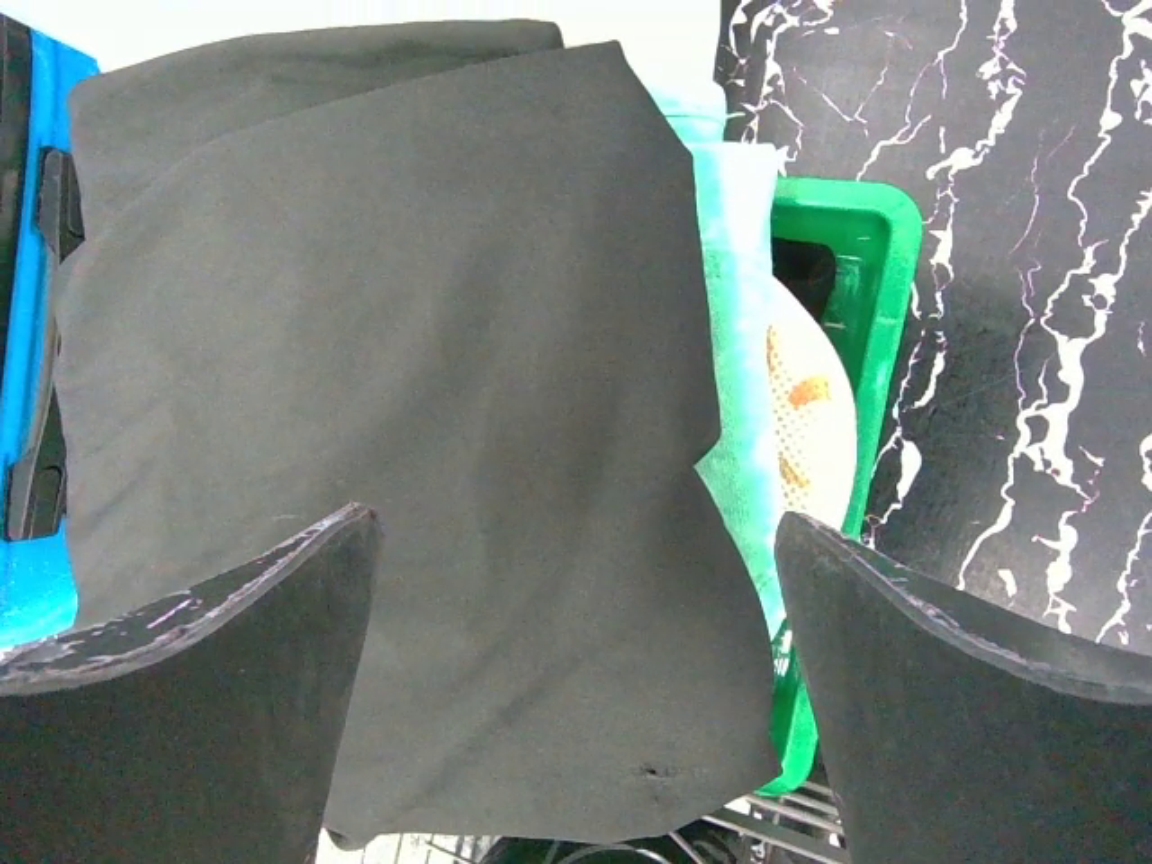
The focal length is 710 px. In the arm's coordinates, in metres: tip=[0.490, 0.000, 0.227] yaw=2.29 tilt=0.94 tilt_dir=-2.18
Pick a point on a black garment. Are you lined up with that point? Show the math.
Black garment: pixel (398, 324)
Where the gripper would land, going straight down: (623, 517)
Offset right in the image ~ -0.060 m
Offset up in the image ~ 0.053 m
Image right, in the arm's axes = (cos(yaw), sin(yaw)) = (cos(2.29), sin(2.29)) = (-0.659, 0.752)
Image up, in the arm's axes = (-sin(yaw), cos(yaw)) = (-0.752, -0.659)
Move = offset right * image right + offset up * image up = -0.060 * (-0.659, 0.752) + 0.053 * (-0.752, -0.659) = (0.000, -0.080) m
Target = tip + move = (0.490, 0.000) + (0.000, -0.080) = (0.490, -0.080) m
Length of the move = sqrt(0.000**2 + (-0.080)**2) = 0.080 m
Lined up (within 0.02 m)? 0.080 >= 0.02, so no
